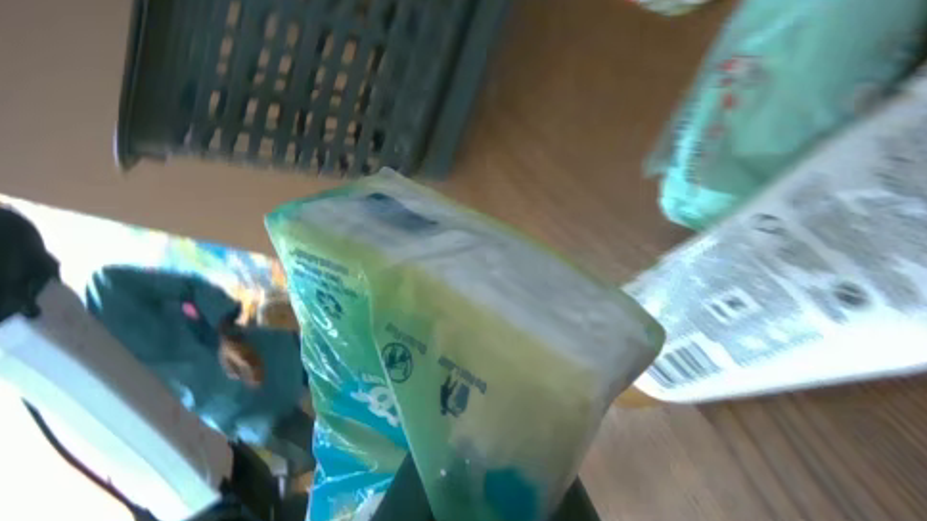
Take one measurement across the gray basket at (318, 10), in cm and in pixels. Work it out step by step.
True size ≈ 29.1 cm
Edge pixels: (131, 41), (491, 41)
Size in pixels = 491 − 131 = 360 px
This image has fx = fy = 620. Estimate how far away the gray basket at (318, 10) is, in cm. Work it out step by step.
Distance = focal length × true size / size in pixels = 620 × 29.1 / 360 = 50.1 cm
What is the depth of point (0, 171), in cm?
82.0
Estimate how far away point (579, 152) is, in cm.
37.4
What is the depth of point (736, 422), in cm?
22.1
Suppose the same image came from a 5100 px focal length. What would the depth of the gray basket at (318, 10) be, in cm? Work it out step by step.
Distance = focal length × true size / size in pixels = 5100 × 29.1 / 360 = 412.2 cm
